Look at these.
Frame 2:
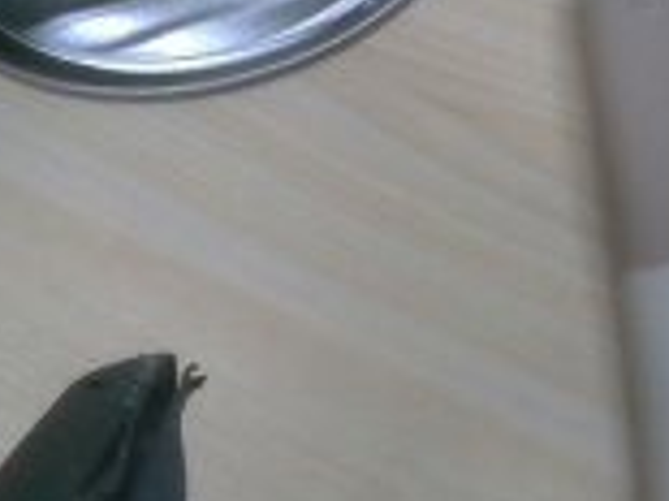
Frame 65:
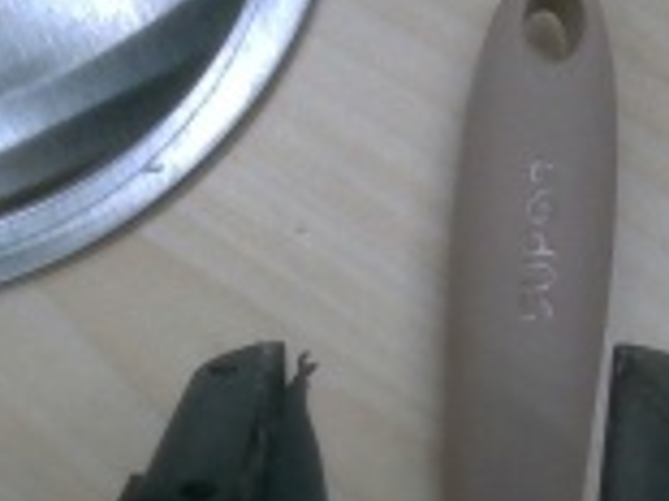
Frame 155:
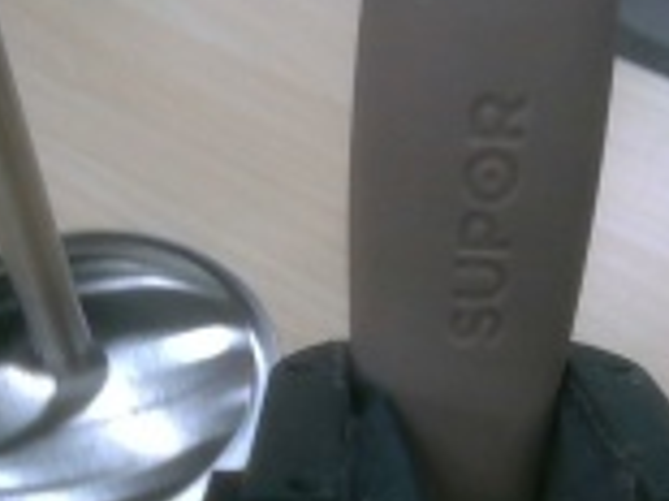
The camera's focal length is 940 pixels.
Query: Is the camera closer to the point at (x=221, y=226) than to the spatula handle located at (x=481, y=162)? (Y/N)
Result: N.
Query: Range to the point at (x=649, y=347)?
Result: 36.0 cm.
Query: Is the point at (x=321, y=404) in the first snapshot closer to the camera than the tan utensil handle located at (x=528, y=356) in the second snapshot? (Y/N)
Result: N.
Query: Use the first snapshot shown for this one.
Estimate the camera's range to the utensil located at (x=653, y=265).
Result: 18.2 cm.
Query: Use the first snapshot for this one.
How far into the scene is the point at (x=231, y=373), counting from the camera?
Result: 18.1 cm.
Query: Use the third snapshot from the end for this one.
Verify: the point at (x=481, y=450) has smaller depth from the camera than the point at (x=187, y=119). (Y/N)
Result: Y.
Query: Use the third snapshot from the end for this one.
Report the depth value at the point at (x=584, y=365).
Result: 17.4 cm.
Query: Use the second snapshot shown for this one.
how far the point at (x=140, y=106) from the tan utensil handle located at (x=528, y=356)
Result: 7.3 cm.
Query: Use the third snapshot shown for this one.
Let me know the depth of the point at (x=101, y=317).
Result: 35.0 cm.
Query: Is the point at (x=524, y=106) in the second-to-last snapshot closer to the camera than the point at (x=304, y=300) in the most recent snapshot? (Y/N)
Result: Y.
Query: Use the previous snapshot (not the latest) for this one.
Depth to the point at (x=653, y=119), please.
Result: 15.5 cm.
